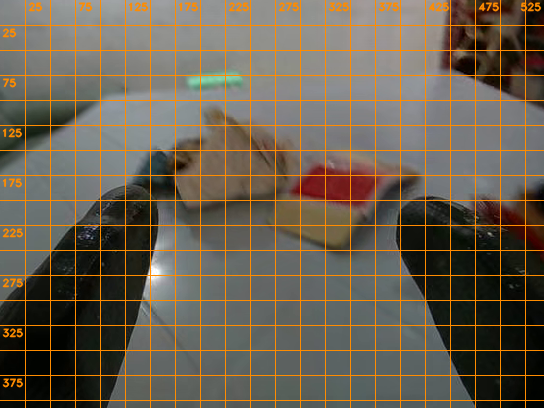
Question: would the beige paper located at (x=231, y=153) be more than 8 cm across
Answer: Yes

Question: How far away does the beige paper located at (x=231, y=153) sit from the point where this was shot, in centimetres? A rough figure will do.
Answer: 36

